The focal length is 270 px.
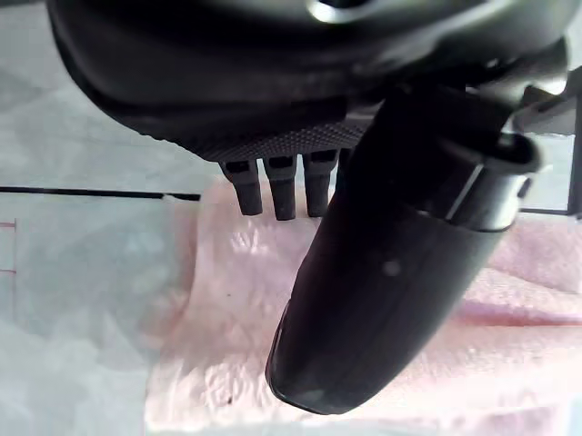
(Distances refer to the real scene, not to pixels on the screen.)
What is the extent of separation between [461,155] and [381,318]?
0.037 meters

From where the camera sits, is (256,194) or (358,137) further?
(256,194)

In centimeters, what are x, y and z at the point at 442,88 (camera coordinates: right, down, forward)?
(2.3, -2.3, 4.6)

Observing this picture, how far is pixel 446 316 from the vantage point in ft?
0.206

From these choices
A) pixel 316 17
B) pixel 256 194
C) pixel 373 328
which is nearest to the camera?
pixel 316 17

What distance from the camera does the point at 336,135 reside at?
8.1 centimetres

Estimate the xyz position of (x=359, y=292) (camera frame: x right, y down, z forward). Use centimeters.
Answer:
(1.2, 1.4, 6.0)

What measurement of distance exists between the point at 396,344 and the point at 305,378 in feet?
0.090

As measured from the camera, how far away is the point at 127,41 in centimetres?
4.7

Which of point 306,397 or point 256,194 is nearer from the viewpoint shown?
point 306,397

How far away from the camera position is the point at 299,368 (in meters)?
0.075

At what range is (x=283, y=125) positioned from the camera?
0.072m

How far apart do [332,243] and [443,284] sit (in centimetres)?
2.4

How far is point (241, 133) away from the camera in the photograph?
78 millimetres

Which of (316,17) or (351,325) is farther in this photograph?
(351,325)

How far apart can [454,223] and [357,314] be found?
28 millimetres

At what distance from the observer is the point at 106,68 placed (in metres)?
0.053

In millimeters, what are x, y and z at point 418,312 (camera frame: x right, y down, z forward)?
(25, 18, 60)

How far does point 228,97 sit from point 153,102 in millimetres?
16

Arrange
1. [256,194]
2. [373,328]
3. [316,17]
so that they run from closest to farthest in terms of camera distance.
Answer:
1. [316,17]
2. [373,328]
3. [256,194]

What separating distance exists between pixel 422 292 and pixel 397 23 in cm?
4.8

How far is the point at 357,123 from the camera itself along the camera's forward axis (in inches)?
2.76

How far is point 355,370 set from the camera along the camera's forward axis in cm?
7.0
